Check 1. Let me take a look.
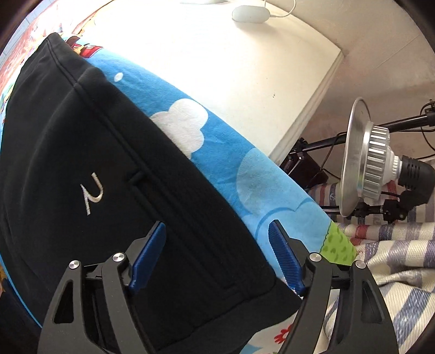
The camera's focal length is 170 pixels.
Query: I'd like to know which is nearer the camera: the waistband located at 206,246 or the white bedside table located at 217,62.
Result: The waistband.
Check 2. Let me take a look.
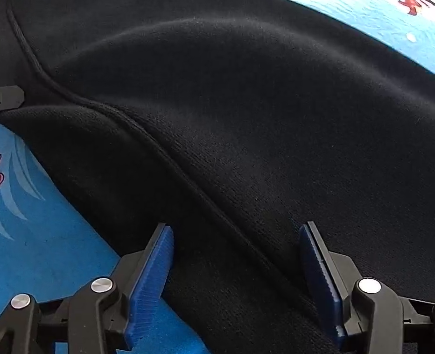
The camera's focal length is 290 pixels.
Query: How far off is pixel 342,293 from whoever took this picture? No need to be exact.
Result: Approximately 3 in.
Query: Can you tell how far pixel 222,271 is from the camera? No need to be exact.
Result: Approximately 5 in.
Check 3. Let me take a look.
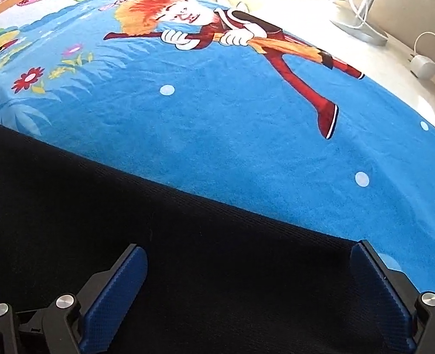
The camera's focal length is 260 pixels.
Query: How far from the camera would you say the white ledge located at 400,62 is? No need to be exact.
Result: Approximately 15 in.
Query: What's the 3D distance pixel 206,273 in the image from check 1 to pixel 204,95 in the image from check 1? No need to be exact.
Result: Approximately 7 in.
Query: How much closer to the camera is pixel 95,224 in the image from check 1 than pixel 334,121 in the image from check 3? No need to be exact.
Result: 4 in.
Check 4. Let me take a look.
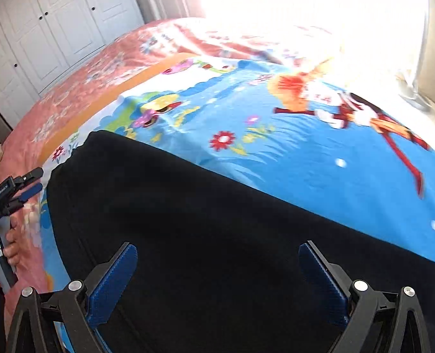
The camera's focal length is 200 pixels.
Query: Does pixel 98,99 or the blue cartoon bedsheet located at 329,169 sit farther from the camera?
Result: Pixel 98,99.
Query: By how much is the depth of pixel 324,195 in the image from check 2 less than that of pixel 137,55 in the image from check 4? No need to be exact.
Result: 23 in.
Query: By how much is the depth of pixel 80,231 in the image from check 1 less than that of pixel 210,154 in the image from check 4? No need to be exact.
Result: 6 in.
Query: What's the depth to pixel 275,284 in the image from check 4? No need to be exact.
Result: Approximately 5 in.
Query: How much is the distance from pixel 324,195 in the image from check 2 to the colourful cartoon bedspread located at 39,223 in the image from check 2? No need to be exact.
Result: Approximately 6 in.
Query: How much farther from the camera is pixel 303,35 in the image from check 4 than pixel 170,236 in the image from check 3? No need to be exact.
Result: 13 in.
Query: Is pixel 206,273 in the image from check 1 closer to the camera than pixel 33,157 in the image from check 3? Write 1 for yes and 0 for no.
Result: 1
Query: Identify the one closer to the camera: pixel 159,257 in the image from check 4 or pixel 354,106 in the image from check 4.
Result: Pixel 159,257 in the image from check 4.
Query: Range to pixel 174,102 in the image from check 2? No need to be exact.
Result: Approximately 6 in.
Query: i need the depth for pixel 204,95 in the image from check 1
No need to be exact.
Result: Approximately 7 in.
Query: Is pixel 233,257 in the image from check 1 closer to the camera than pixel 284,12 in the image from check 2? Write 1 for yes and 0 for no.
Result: 1
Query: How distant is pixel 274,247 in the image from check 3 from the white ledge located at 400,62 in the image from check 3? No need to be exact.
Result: Approximately 19 in.
